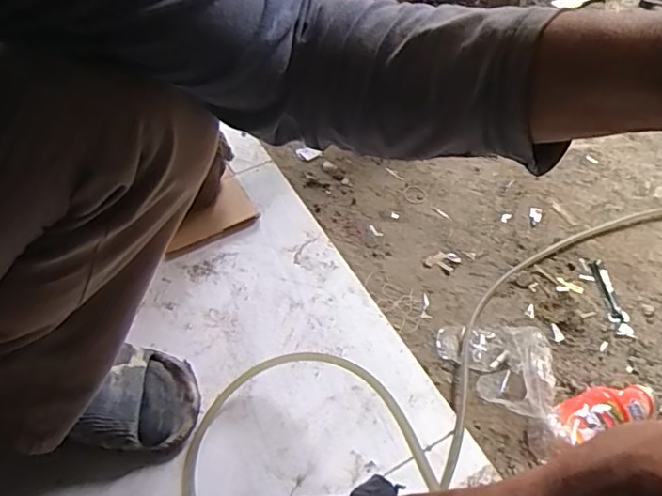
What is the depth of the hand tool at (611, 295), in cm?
87.4
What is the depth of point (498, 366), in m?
0.73
